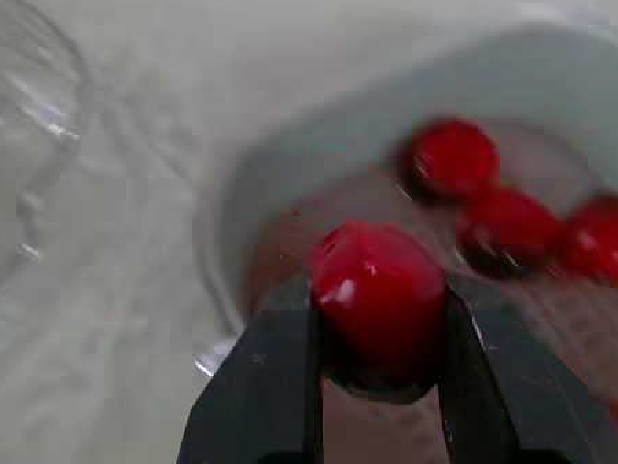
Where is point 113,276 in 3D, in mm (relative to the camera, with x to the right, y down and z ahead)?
(-79, 18, 219)

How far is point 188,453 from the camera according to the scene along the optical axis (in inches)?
2.35

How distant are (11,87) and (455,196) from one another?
204 millimetres

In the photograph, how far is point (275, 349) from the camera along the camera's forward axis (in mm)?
71

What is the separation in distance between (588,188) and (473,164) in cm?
4.7

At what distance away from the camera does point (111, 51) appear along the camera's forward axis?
10.10 inches

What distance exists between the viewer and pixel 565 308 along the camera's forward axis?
0.18 metres

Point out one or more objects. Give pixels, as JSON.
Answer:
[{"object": "colander", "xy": [532, 85]}]

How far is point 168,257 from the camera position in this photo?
220 mm

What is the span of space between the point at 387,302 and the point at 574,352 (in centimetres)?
12.7

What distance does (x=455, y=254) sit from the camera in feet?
0.64

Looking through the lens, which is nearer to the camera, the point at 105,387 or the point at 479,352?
the point at 479,352

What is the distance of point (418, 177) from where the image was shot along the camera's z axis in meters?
0.18

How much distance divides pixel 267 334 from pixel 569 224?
143mm

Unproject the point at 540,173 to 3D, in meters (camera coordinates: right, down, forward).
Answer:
(0.083, -0.021, 0.193)

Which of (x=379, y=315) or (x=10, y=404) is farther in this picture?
(x=10, y=404)

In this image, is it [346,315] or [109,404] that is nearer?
[346,315]

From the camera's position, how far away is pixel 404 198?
21.2 cm
